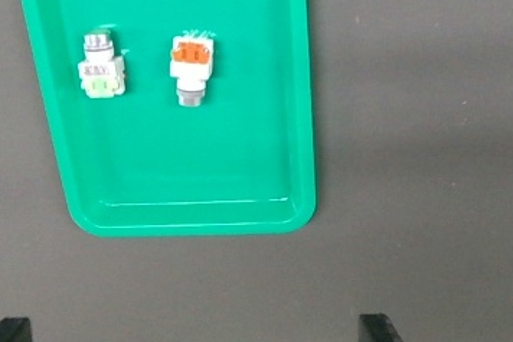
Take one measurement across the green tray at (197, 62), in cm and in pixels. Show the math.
True size ~ 26.3 cm
Edges: (38, 71), (309, 57)
Size in pixels = sqrt((309 - 38)**2 + (71 - 57)**2) = 271 px
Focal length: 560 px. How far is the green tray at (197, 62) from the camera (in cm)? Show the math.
Distance = focal length * true size / size in pixels = 560 * 26.3 / 271 = 54.3 cm
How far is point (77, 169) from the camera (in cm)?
58.8
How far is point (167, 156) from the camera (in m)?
0.598
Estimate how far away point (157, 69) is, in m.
0.564
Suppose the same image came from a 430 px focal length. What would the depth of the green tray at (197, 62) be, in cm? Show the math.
Distance = focal length * true size / size in pixels = 430 * 26.3 / 271 = 41.7 cm
